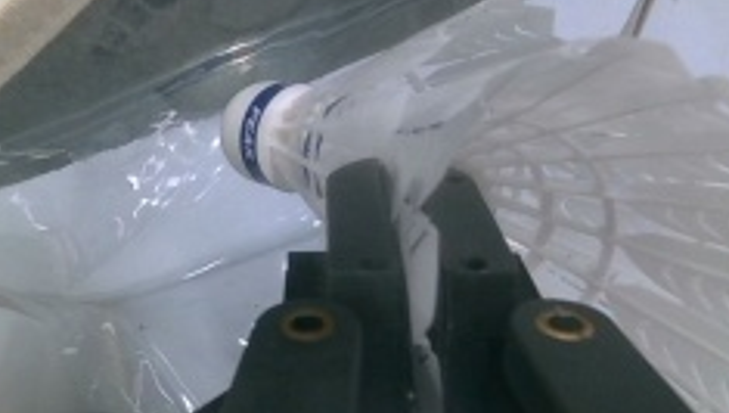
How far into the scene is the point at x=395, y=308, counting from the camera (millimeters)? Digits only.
80

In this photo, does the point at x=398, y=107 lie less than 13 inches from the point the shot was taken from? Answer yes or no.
yes

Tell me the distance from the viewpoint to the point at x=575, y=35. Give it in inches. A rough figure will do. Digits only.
14

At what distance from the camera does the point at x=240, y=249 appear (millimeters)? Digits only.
295

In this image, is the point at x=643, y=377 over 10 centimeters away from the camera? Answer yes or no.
no

